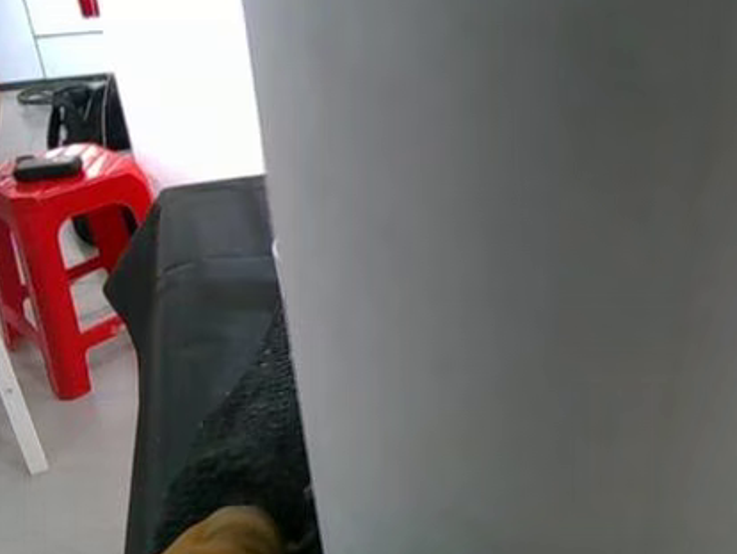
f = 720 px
The point at [234, 203] is how far from the camera (m)?
0.536 metres

Quick one: depth of the point at [380, 385] (m)?
0.053 metres

Looking from the camera, how much further away is the point at [20, 212] than the point at [170, 339] (m)?
0.798 metres

Quick one: depth of the point at [248, 410] (m)?
0.072 metres

Is the camera more than 2 metres away from the point at [56, 321]? Return a boolean.
false

camera to the point at [177, 284] distance pls
(in m)
0.432 metres

What's the spatial distance between the point at [170, 339] and the point at [248, 410] (m)?
0.322 metres

